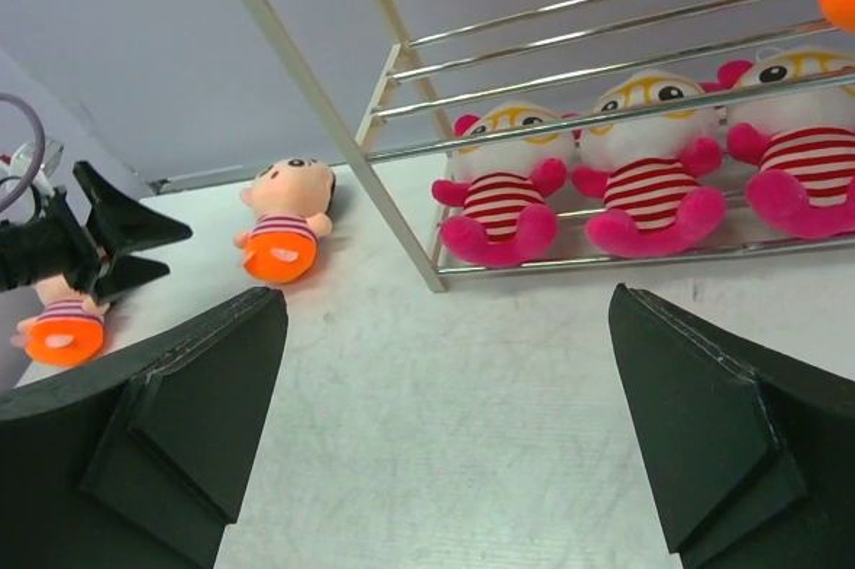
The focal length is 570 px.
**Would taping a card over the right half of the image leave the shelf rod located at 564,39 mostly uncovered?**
No

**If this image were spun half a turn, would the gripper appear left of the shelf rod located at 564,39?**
No

